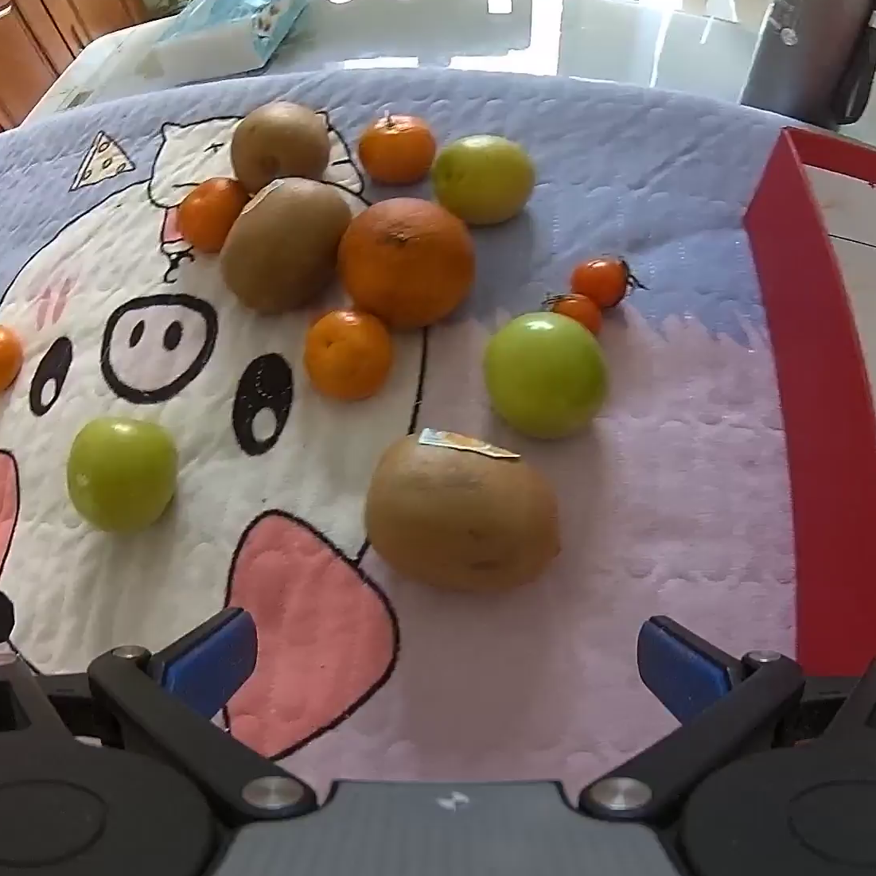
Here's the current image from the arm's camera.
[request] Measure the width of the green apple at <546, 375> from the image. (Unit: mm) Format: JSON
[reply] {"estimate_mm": 45}
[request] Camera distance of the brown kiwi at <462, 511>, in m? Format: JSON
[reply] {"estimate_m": 0.182}
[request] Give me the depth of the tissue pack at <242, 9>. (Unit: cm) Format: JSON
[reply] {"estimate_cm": 33.5}
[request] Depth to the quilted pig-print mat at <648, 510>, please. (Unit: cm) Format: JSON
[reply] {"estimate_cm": 22.2}
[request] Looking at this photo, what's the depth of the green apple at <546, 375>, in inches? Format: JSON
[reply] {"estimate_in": 8.2}
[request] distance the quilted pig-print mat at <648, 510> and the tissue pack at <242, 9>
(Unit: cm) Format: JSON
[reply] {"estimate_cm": 46.0}
